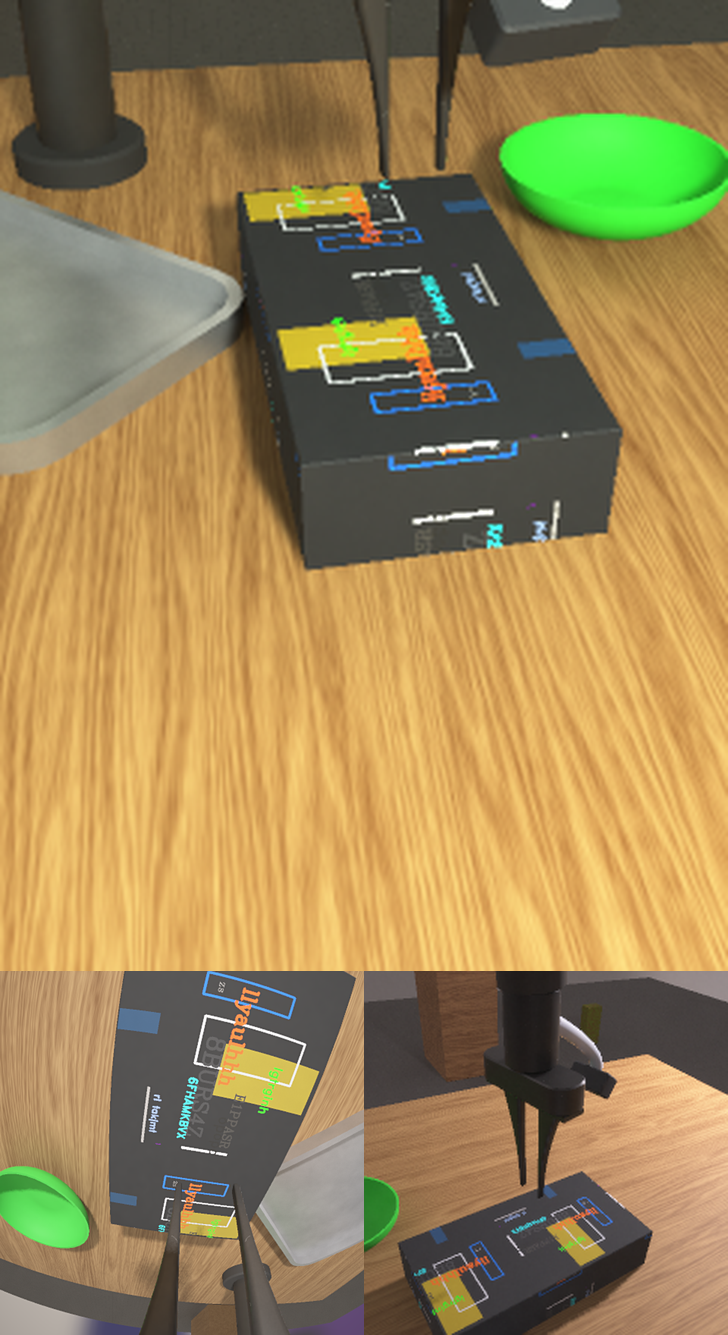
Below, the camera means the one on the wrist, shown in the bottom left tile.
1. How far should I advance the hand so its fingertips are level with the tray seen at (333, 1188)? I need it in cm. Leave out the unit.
11.4
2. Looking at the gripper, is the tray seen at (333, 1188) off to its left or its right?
right
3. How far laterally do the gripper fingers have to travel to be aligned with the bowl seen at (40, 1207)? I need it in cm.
22.2 left
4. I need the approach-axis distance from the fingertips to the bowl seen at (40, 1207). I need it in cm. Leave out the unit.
11.0
